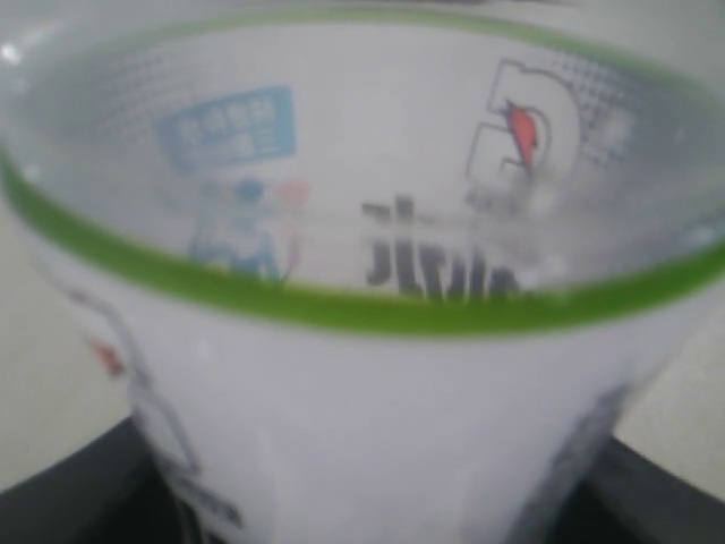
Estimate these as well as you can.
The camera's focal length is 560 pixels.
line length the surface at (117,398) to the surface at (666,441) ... 203 mm.
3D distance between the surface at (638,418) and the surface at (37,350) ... 256 mm.
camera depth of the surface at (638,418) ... 188 mm.
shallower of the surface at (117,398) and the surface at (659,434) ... The surface at (659,434).
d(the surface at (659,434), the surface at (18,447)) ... 232 mm.
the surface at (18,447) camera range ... 218 mm.
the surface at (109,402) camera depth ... 228 mm.
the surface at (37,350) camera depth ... 264 mm.
